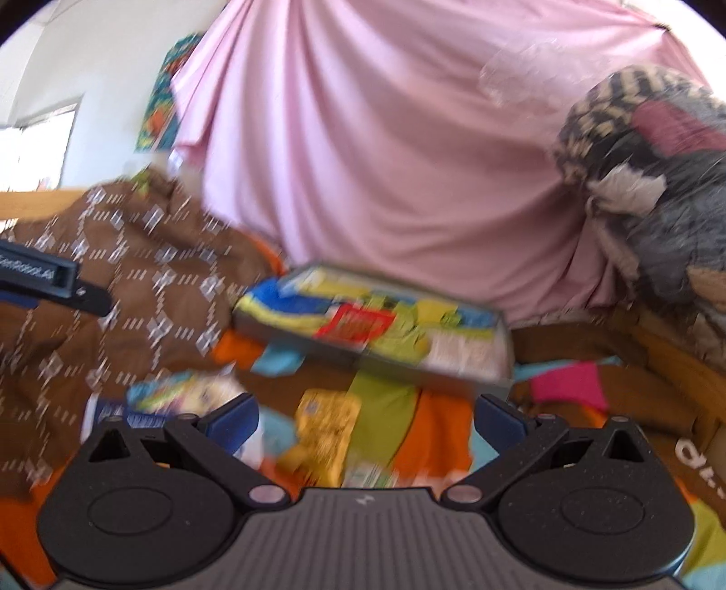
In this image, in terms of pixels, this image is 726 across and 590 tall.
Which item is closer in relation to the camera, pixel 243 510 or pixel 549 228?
pixel 243 510

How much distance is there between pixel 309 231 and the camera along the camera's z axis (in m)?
0.60

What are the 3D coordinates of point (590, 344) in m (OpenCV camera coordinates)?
(0.306, 0.041, 0.387)

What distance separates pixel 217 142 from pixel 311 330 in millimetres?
457

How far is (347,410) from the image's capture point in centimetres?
32.7

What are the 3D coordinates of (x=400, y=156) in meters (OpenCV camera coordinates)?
(0.063, -0.295, 0.576)

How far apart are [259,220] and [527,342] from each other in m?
0.52

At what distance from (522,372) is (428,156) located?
16.52 inches

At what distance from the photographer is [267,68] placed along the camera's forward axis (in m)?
0.54

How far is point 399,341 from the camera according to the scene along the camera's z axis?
461mm

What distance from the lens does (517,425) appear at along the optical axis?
9.0cm

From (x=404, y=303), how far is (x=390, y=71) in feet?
1.50

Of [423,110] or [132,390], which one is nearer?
[132,390]

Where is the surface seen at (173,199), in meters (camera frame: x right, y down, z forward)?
(-0.324, -0.194, 0.473)

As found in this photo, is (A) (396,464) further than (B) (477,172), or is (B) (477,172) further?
(B) (477,172)

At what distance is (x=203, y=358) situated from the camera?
386mm

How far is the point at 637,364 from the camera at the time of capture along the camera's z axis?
0.35 metres

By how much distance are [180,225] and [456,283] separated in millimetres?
457

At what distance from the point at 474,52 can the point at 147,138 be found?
851mm

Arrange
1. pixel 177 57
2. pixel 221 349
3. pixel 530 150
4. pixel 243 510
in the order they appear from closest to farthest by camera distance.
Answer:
pixel 243 510, pixel 221 349, pixel 530 150, pixel 177 57

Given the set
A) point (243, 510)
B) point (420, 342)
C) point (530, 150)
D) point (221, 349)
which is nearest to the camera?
point (243, 510)

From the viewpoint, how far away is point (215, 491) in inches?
2.00

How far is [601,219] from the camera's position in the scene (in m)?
0.42
